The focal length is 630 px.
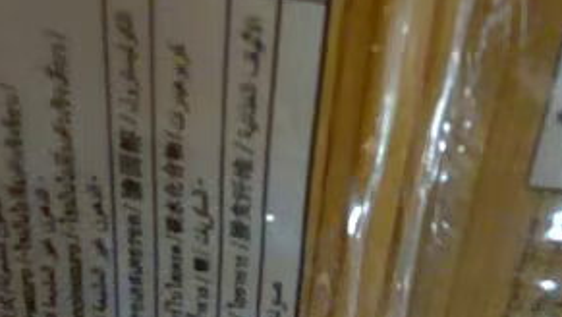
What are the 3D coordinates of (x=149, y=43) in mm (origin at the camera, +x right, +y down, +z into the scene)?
(-9, -8, 45)

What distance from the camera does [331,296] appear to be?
0.05 meters

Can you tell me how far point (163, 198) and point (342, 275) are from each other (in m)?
0.01

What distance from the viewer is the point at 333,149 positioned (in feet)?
0.15

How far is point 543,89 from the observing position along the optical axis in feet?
0.13

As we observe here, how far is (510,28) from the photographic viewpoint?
0.129 ft

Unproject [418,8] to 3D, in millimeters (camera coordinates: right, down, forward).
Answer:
(9, -10, 40)

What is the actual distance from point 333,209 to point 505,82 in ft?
0.05

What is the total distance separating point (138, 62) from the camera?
46 mm

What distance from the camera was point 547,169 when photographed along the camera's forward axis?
0.140 ft

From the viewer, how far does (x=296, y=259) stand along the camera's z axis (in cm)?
4.8

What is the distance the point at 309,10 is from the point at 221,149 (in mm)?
12

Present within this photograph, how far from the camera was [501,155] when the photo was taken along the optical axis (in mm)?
43

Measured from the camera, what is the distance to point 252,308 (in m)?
0.05

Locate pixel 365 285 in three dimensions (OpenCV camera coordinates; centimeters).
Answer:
(0.7, 1.0, 4.8)
